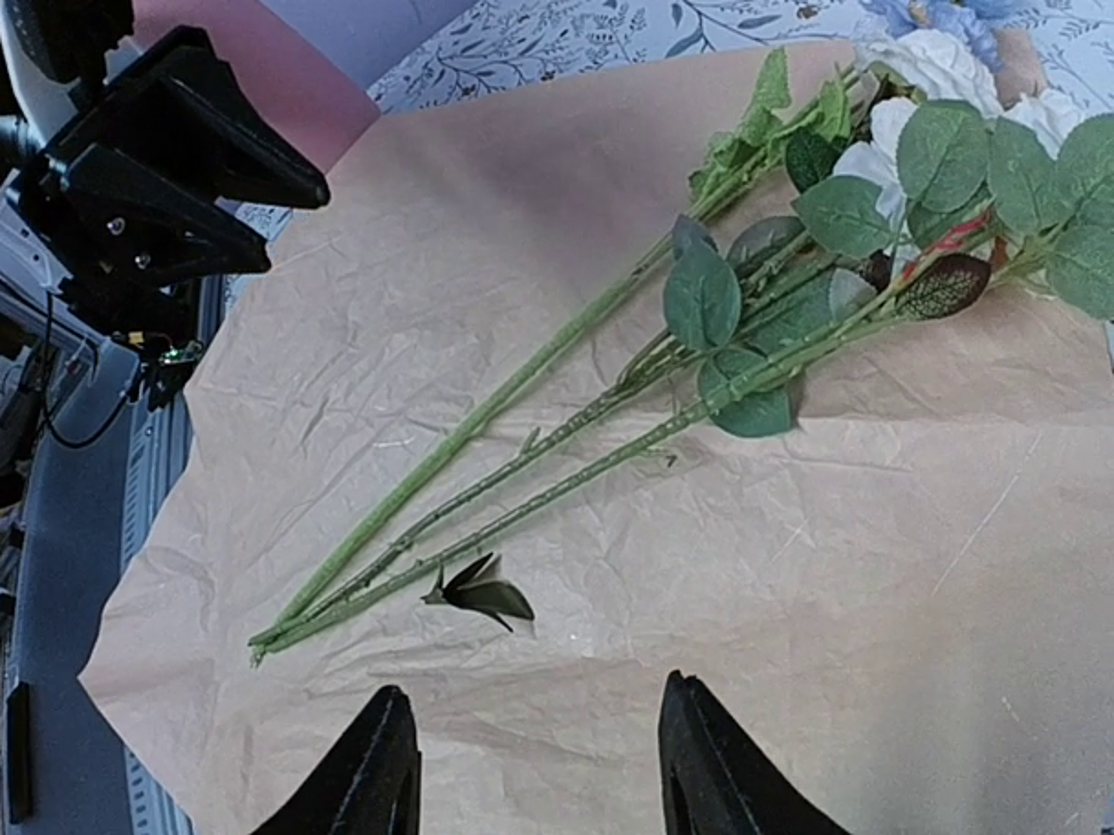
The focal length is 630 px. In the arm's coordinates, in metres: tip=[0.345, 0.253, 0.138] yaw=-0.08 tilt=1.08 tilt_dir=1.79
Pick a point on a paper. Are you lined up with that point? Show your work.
Paper: at (884, 579)
Going straight down, the gripper lands at: (722, 716)
Error right in the picture ~ 0.061 m
Error up in the picture ~ 0.034 m
Picture right, in the arm's axes = (cos(yaw), sin(yaw)) = (cos(-0.08), sin(-0.08)) = (0.997, -0.080)
Picture up, in the arm's axes = (-sin(yaw), cos(yaw)) = (0.080, 0.997)
Move = error right * picture right + error up * picture up = 0.061 * (0.997, -0.080) + 0.034 * (0.080, 0.997) = (0.064, 0.029) m
Goal = tip + move = (0.345, 0.253) + (0.064, 0.029) = (0.409, 0.282) m
Length of the move = sqrt(0.064**2 + 0.029**2) = 0.070 m
Lined up (within 0.02 m)? 0.070 >= 0.02, so no
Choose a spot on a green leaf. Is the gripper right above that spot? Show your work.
Green leaf: at (944, 134)
Going straight down, the gripper lands at: (722, 716)
Error right in the picture ~ 0.133 m
Error up in the picture ~ 0.163 m
Picture right, in the arm's axes = (cos(yaw), sin(yaw)) = (cos(-0.08), sin(-0.08)) = (0.997, -0.080)
Picture up, in the arm's axes = (-sin(yaw), cos(yaw)) = (0.080, 0.997)
Move = error right * picture right + error up * picture up = 0.133 * (0.997, -0.080) + 0.163 * (0.080, 0.997) = (0.146, 0.152) m
Goal = tip + move = (0.345, 0.253) + (0.146, 0.152) = (0.491, 0.405) m
Length of the move = sqrt(0.146**2 + 0.152**2) = 0.211 m
Lined up (within 0.02 m)? 0.211 >= 0.02, so no
